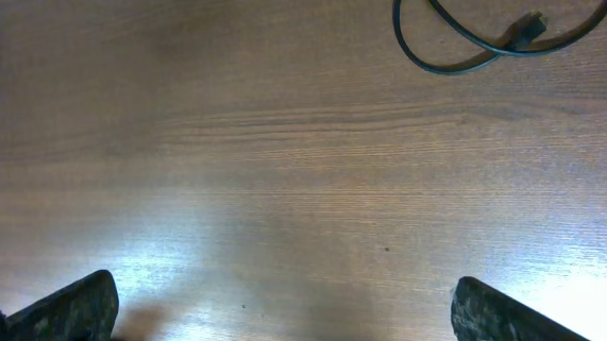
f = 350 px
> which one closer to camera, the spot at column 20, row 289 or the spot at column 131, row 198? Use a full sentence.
In this photo, of the spot at column 20, row 289 and the spot at column 131, row 198, the one closer to the camera is the spot at column 131, row 198.
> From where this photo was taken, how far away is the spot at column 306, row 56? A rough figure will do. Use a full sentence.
The depth of the spot at column 306, row 56 is 16 inches.
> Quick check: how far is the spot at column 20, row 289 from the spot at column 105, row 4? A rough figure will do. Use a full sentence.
The direct distance between the spot at column 20, row 289 and the spot at column 105, row 4 works out to 21 inches.
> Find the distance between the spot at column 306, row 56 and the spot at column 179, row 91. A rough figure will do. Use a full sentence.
The distance of the spot at column 306, row 56 from the spot at column 179, row 91 is about 7 inches.
